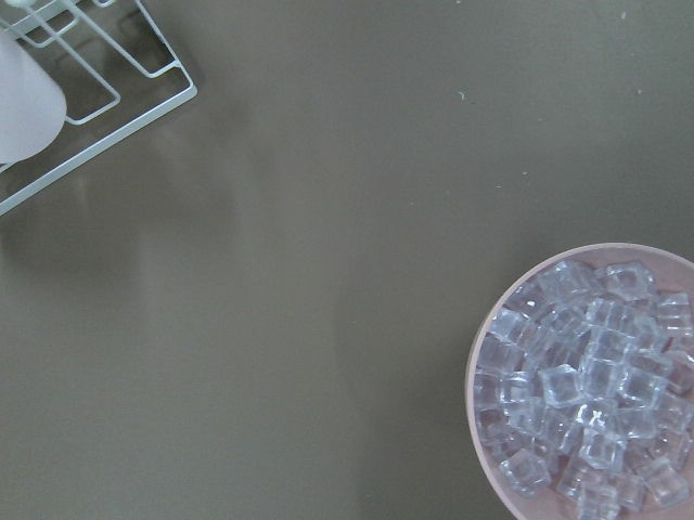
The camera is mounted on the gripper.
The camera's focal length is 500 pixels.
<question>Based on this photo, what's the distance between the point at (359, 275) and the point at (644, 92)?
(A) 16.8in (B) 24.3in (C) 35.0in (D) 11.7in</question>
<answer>(D)</answer>
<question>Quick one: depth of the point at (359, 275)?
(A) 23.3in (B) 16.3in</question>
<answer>(B)</answer>
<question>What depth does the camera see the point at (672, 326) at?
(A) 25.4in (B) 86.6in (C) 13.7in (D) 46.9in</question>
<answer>(C)</answer>
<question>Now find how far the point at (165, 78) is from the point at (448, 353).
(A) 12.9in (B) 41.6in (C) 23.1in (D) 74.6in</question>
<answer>(A)</answer>
